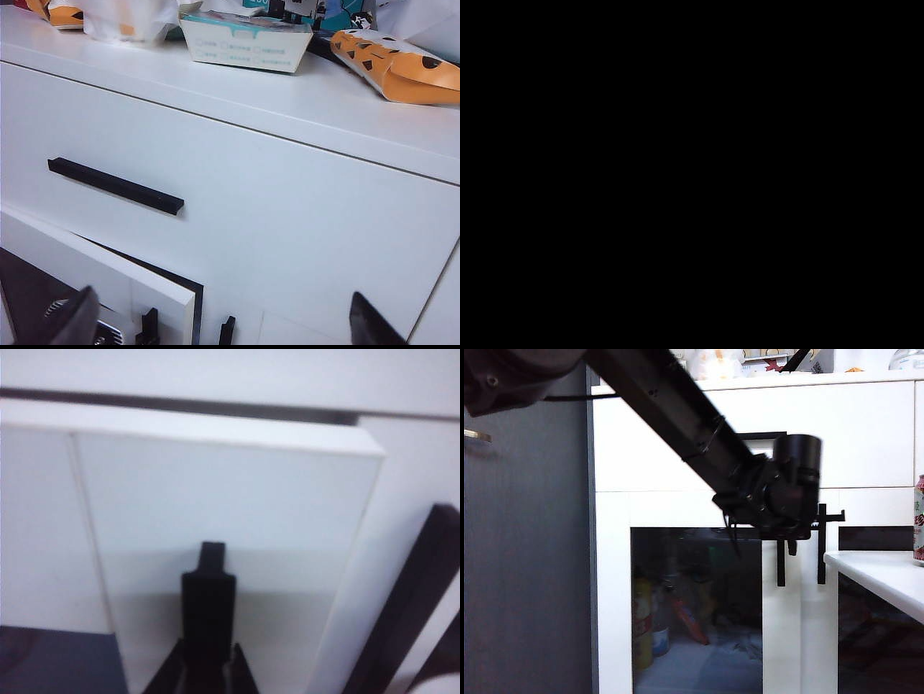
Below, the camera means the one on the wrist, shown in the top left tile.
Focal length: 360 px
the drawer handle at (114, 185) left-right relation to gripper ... Left.
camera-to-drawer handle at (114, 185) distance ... 34.4 cm.
